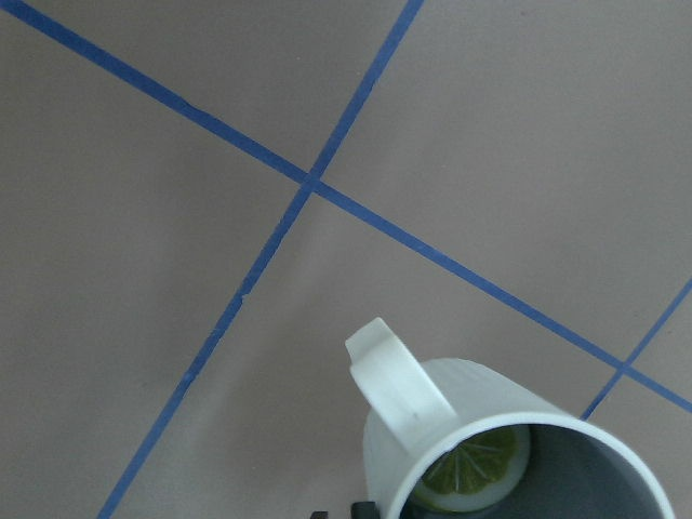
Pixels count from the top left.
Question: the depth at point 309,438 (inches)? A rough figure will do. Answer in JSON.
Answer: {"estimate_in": 18}

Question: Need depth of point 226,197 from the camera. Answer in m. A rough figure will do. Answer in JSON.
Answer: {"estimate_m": 0.36}

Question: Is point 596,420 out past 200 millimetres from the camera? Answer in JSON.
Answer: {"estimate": true}

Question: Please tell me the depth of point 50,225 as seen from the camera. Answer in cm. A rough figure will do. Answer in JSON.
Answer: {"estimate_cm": 34}

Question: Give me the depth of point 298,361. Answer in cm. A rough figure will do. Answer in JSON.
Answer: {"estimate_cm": 42}

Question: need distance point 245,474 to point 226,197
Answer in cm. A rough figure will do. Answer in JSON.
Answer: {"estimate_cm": 25}

